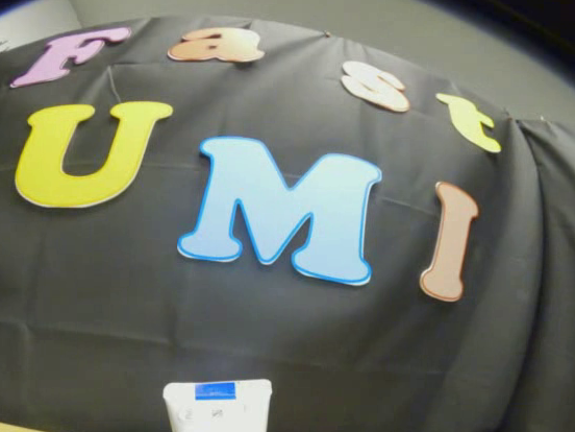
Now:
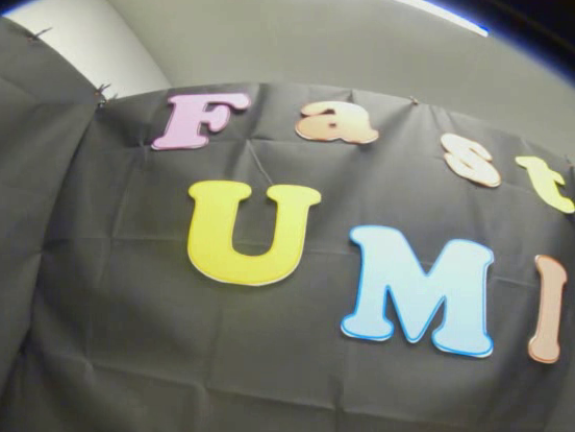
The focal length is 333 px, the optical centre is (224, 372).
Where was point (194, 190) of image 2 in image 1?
[34, 117]
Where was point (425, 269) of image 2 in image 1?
[289, 183]
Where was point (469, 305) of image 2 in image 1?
[342, 224]
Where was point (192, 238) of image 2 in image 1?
[21, 164]
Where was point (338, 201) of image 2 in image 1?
[194, 116]
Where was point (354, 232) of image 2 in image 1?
[206, 143]
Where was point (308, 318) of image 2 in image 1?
[142, 241]
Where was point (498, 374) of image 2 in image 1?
[378, 307]
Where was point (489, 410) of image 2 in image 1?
[367, 350]
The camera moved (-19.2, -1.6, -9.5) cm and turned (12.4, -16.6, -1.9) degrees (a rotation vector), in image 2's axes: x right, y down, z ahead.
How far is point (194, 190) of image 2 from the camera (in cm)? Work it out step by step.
Match in image 1: (34, 117)
Lens distortion: too large to triangulate
Depth: about 83.8 cm
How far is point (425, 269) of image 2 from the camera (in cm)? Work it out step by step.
Match in image 1: (289, 183)
Lens distortion: too large to triangulate
Depth: about 75.0 cm
